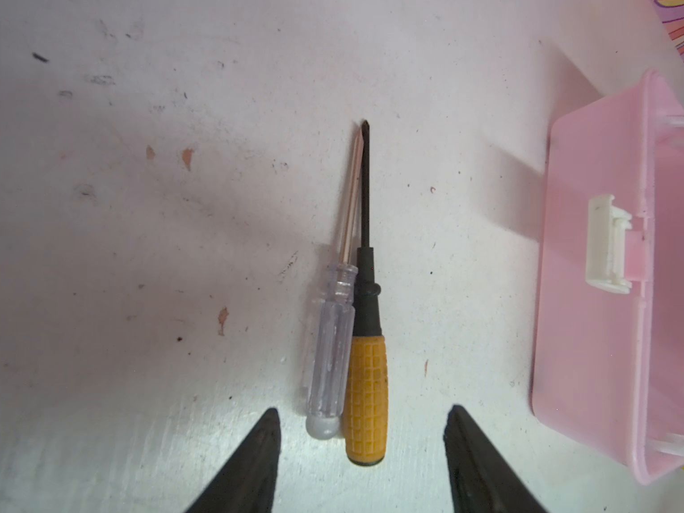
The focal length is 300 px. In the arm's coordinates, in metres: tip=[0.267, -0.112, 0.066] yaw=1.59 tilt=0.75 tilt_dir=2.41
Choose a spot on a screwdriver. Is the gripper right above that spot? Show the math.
Screwdriver: pixel (324, 405)
Spot straight below the gripper: (292, 377)
Offset right in the picture ≈ 0.009 m
Offset up in the picture ≈ -0.009 m
Picture right, in the arm's axes = (cos(yaw), sin(yaw)) = (cos(1.59), sin(1.59)) = (-0.019, 1.000)
Picture up, in the arm's axes = (-sin(yaw), cos(yaw)) = (-1.000, -0.019)
Move = offset right × picture right + offset up × picture up = 0.009 × (-0.019, 1.000) + (-0.009) × (-1.000, -0.019) = (0.009, 0.009) m
Goal = tip + move = (0.267, -0.112) + (0.009, 0.009) = (0.276, -0.103) m
Distance to move = √(0.009² + 0.009²) = 0.013 m
Lined up (within 0.02 m)? 0.013 < 0.02, so yes
